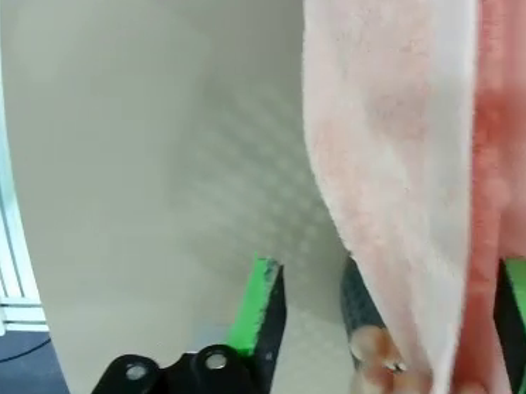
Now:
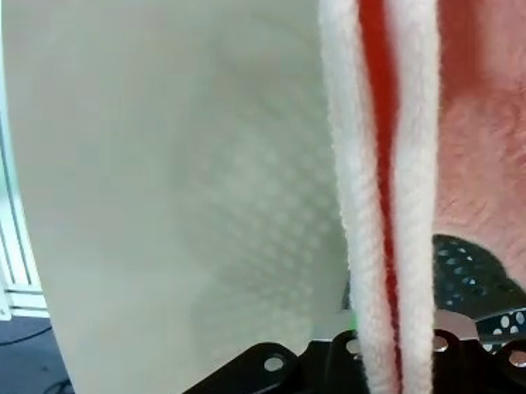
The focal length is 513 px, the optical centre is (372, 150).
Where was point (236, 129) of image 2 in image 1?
[229, 124]
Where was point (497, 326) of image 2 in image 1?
hidden
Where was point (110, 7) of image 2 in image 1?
[105, 10]
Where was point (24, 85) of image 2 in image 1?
[21, 88]
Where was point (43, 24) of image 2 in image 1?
[39, 28]
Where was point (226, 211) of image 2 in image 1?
[221, 206]
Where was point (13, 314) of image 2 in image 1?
[7, 328]
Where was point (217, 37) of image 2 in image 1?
[208, 36]
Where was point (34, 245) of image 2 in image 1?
[31, 249]
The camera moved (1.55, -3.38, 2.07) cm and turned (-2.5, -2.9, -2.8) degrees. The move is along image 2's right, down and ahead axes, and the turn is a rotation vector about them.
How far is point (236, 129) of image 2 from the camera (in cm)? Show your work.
Same point in image 1: (229, 124)
Lens distortion: small
Without the rotation = (229, 124) rotated by (2.5, 2.9, 2.8) degrees = (258, 96)
Parallax in y = 96 - 129 = -33 px
Pixels from centre = 96 - 150 = -54 px
Depth = (focal length · move down - pixels from centre · move ahead) / parallax = (513 · (-3.38) - (-54) · 2.07) / (-33) = (-1733.94 - (-111.78)) / (-33) = -1622.16 / (-33) = 49.2 cm
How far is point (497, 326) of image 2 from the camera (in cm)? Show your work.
Same point in image 1: hidden, so can't triangulate
Depth by eye ≈ 36.3 cm
